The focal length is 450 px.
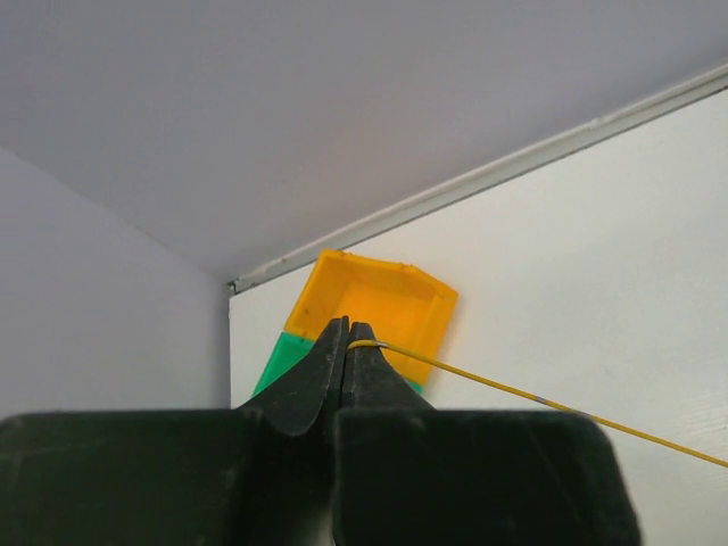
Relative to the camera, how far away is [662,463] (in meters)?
0.405

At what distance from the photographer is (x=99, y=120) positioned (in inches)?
19.00

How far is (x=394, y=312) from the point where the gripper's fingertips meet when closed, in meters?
0.444

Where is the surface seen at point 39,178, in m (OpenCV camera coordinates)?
(-0.383, -0.118, 0.514)

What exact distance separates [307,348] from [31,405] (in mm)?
275

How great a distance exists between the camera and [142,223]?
623 millimetres

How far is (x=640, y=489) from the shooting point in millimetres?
403

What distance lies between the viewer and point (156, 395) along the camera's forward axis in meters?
0.550

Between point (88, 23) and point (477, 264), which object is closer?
point (88, 23)

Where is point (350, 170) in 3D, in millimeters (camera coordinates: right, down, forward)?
(-23, -150, 613)

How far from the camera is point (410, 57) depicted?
487mm

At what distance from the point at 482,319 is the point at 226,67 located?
1.313ft

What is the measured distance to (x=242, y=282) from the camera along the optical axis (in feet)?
2.499

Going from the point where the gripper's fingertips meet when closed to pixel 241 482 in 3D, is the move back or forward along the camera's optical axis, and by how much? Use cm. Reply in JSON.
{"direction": "back", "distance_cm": 11.4}

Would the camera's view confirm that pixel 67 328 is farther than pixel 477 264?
No

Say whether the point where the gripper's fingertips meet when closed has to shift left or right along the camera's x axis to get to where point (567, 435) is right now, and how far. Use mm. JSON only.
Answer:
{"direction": "right", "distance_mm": 20}

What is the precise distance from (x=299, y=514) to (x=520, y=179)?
0.611 m

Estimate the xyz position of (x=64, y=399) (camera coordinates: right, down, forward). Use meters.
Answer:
(-0.304, 0.121, 0.442)

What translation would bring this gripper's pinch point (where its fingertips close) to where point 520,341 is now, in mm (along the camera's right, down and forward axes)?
(181, 55, 359)

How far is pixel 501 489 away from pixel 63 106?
57.6 centimetres

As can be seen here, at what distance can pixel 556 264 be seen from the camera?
53.0 centimetres

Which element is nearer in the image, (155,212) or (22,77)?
(22,77)

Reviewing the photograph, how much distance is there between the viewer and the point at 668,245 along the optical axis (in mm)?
487

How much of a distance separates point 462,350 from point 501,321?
0.189 feet

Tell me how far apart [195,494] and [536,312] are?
0.529 m

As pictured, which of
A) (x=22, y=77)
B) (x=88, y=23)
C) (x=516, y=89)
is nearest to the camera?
(x=88, y=23)

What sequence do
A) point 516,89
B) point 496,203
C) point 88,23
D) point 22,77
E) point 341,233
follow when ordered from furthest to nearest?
point 341,233 → point 496,203 → point 516,89 → point 22,77 → point 88,23
